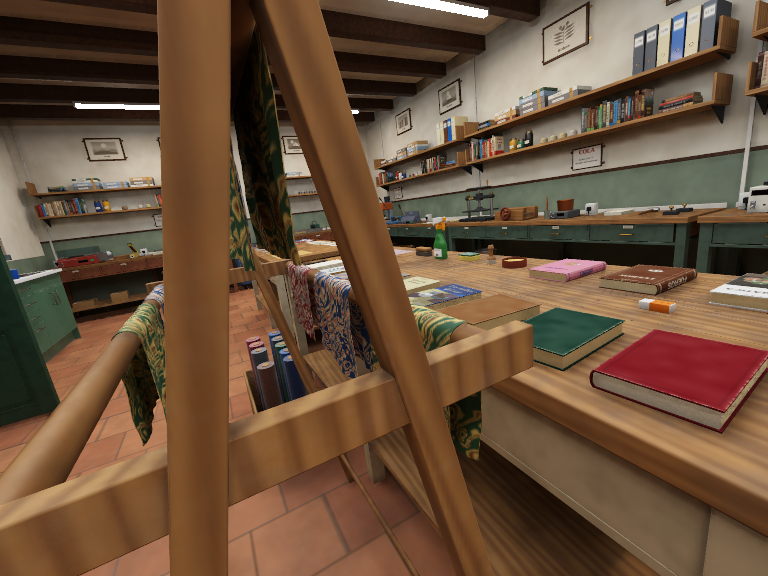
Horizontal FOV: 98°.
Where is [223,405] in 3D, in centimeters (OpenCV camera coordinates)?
(-10.5, 7.7, 21.9)

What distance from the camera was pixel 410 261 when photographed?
6.114 ft

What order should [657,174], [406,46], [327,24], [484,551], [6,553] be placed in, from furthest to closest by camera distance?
[406,46] > [327,24] > [657,174] > [484,551] > [6,553]

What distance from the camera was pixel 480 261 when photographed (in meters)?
1.621

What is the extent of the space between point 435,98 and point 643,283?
17.093ft

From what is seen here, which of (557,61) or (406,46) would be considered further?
(406,46)

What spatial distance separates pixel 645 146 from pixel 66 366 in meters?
5.891

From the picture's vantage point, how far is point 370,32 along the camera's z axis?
3489 millimetres

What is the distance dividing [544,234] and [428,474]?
347.0 centimetres

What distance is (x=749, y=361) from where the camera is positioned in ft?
1.580

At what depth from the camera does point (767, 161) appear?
7.744 ft

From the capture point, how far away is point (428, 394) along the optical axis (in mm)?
301

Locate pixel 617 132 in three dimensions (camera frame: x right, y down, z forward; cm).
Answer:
(219.0, -145.8, 313.3)

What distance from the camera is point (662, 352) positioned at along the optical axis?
0.535 metres

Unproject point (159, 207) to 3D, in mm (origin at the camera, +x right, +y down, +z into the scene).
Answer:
(-3779, -1355, 5625)

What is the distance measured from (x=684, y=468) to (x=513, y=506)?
83.6 cm

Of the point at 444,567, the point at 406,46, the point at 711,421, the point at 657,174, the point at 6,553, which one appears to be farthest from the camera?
the point at 406,46

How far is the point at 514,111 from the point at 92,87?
17.212 feet

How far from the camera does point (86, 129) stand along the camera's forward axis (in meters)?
5.253

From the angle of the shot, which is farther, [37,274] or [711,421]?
[37,274]

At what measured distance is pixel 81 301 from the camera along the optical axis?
206.08 inches

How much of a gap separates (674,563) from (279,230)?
62.9cm

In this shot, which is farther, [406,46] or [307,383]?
[406,46]
